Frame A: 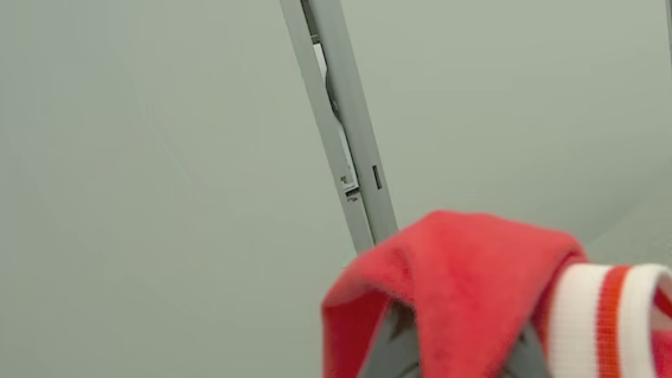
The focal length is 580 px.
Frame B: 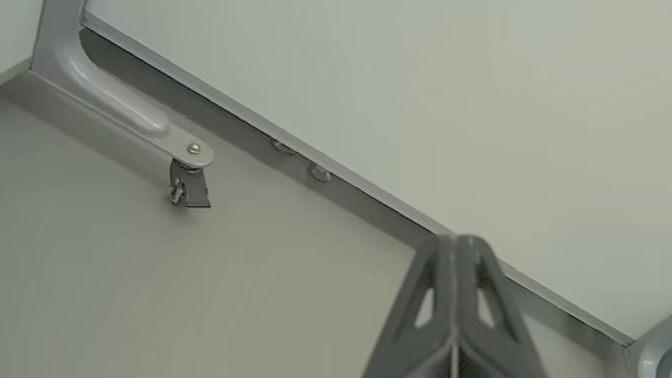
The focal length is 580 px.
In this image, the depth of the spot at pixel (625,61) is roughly 65.1 cm.
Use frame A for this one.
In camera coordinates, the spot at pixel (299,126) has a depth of 75.8 cm.
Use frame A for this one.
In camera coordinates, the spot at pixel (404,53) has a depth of 84.9 cm.
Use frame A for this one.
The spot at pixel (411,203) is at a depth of 86.4 cm.
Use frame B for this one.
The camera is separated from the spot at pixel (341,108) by 77.7 cm.
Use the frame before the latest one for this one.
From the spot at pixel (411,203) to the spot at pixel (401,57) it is 21.2 cm.
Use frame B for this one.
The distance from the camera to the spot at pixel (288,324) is 69.3 cm.
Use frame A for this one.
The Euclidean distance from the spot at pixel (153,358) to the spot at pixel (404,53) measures 51.7 cm.
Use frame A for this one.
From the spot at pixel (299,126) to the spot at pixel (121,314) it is 29.8 cm.
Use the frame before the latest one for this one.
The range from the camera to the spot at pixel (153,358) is 66.1 cm.
